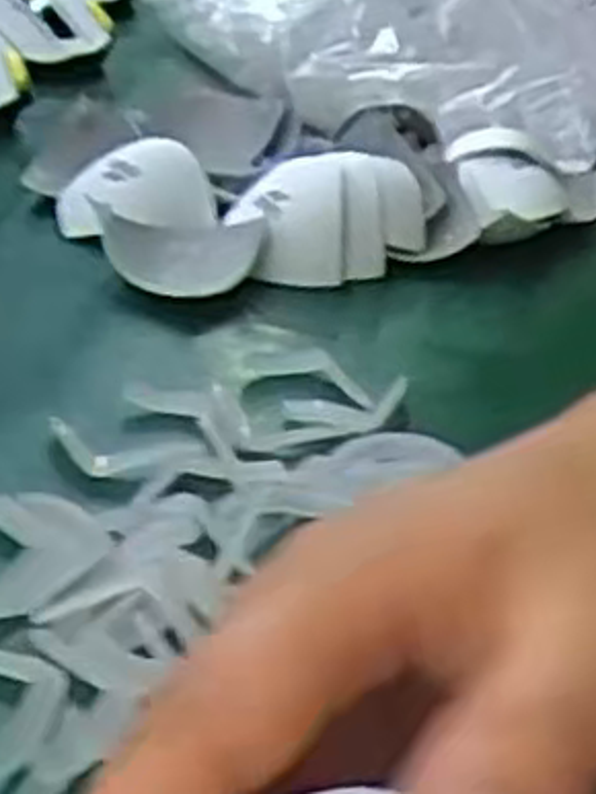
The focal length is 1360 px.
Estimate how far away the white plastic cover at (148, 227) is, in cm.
53.3
